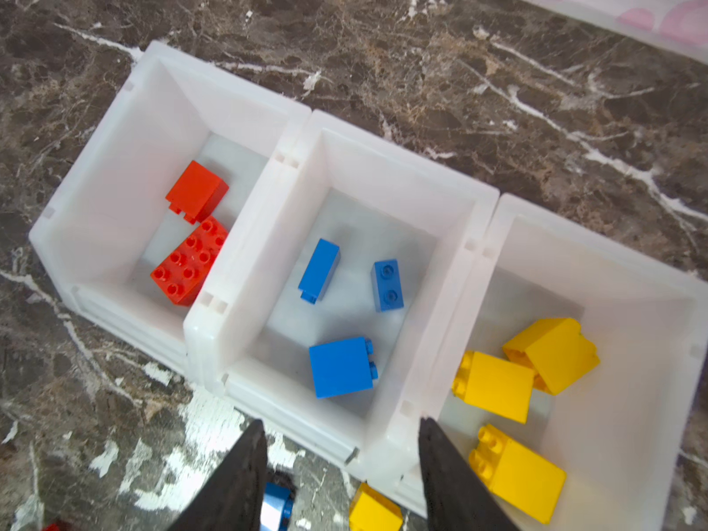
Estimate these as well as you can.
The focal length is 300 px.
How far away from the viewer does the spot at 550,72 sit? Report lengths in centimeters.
Roughly 28.0 centimeters

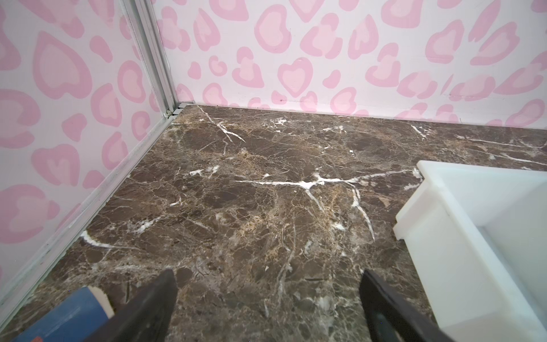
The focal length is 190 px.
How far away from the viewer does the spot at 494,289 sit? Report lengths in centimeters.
Roughly 11.8 centimeters

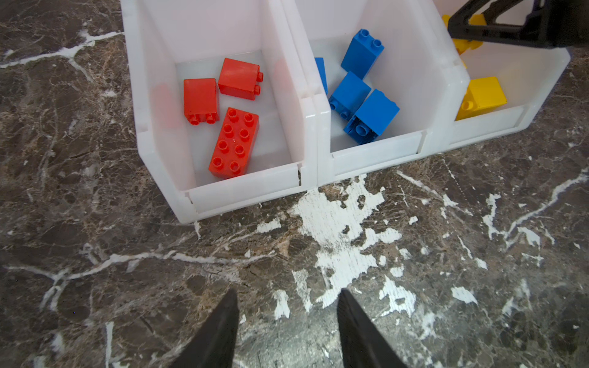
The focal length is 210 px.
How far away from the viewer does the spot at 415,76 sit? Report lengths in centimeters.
Roughly 18.9 centimeters

